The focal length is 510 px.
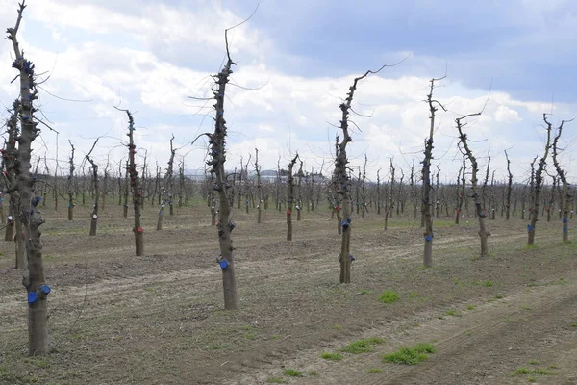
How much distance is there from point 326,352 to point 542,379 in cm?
282

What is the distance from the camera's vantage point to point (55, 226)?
30.1 m

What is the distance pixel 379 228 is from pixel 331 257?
577 inches

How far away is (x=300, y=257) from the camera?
73.0 feet

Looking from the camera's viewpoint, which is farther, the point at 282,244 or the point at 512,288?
the point at 282,244

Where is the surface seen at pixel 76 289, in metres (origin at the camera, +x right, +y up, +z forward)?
(-5.86, -2.67, 14.00)

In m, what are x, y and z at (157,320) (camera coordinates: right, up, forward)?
(-2.37, -2.30, 9.15)

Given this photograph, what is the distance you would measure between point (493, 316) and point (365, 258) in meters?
13.0

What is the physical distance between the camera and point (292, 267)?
1983 centimetres

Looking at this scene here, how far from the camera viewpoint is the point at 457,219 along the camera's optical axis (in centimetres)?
4156

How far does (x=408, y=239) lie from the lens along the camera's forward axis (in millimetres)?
30297

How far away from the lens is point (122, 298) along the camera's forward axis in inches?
512

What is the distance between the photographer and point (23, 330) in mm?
9055

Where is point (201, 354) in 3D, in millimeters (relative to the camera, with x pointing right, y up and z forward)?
(-1175, -2188, 6844)

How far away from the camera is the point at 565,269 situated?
16.1 metres

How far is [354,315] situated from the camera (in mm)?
9445

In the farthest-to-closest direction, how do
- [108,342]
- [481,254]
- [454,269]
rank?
1. [481,254]
2. [454,269]
3. [108,342]

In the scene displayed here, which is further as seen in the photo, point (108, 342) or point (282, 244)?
point (282, 244)

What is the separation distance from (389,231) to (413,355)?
1030 inches

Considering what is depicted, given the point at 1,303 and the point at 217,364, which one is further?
the point at 1,303

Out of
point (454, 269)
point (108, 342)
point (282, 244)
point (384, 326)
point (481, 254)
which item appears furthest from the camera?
point (282, 244)

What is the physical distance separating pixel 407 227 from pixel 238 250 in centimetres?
1927

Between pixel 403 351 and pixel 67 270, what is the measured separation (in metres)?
12.2
